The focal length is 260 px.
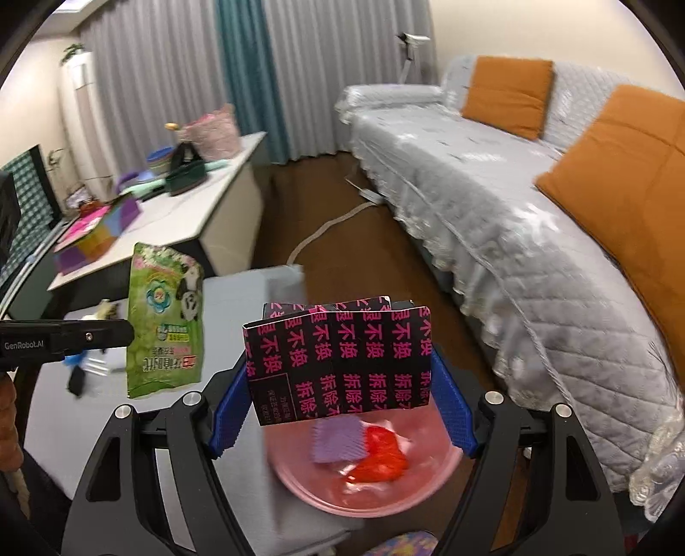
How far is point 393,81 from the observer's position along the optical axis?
1.68 metres

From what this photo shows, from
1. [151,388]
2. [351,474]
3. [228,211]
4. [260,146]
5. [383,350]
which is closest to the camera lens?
[383,350]

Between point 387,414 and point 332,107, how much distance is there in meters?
2.13

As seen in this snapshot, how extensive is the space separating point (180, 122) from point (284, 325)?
94.08 inches

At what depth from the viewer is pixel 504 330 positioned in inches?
16.25

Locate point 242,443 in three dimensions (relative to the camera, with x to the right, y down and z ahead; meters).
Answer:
(-0.110, 0.179, 0.234)

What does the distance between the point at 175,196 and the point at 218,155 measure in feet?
0.93

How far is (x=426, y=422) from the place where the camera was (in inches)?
14.14

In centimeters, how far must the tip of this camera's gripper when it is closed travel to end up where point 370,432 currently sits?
43.9

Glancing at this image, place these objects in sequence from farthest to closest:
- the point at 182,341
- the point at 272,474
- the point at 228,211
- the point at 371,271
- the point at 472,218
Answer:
the point at 371,271, the point at 228,211, the point at 472,218, the point at 272,474, the point at 182,341

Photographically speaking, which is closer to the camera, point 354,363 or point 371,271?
point 354,363

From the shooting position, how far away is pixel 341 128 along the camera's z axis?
6.329 ft

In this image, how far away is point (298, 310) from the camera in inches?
4.23

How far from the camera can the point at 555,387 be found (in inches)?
10.66

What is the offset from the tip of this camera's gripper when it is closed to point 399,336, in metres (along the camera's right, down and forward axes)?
(0.021, -0.015, -0.032)

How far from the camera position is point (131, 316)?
0.463ft

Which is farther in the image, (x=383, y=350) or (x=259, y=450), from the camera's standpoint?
(x=259, y=450)

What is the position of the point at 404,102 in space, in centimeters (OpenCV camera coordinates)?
(40.4, -115.4, 137.8)

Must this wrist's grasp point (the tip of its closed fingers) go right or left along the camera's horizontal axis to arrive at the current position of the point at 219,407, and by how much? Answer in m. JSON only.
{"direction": "left", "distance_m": 0.040}

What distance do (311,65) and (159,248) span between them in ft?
6.95

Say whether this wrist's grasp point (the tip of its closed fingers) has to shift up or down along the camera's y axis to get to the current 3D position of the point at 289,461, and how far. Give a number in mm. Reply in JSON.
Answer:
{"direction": "down", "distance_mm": 187}

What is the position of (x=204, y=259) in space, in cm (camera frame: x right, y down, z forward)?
(-25.4, -4.0, 43.7)

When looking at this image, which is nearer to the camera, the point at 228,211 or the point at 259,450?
the point at 259,450

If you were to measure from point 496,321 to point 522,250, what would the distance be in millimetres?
167

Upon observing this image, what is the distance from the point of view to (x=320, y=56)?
4.816 ft

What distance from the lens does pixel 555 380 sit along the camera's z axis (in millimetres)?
268

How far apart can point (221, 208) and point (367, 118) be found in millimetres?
968
